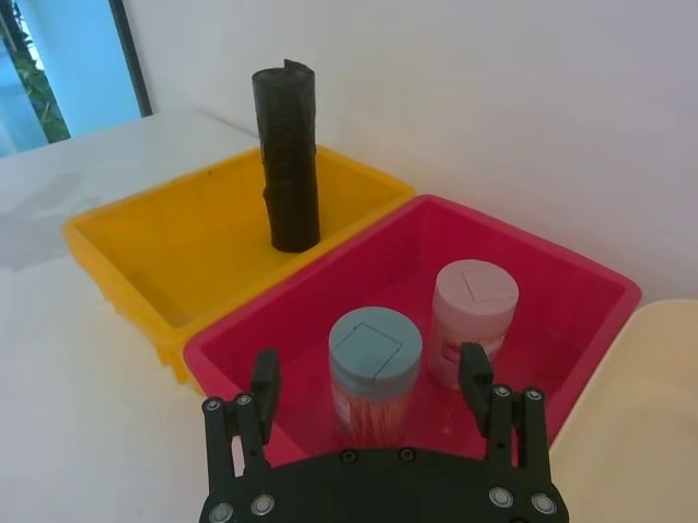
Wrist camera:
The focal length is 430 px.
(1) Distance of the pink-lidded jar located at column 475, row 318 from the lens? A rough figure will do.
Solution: 9 in
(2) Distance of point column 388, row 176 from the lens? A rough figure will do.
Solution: 15 in
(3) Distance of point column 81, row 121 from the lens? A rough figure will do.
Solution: 49 in
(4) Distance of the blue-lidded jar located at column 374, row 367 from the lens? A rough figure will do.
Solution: 8 in
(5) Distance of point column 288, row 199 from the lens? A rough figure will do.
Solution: 14 in
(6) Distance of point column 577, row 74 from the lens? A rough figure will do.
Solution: 12 in
